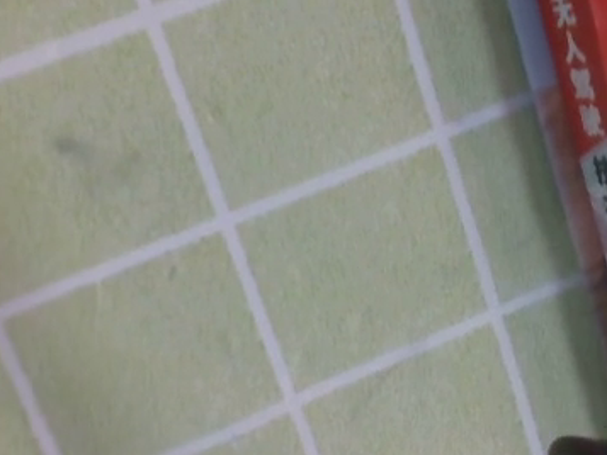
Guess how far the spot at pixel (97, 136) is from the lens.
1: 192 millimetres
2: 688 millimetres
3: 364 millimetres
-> 1
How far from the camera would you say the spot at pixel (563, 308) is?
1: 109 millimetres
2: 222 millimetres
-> 2
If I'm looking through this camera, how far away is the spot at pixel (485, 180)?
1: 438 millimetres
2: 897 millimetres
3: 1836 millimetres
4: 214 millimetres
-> 4
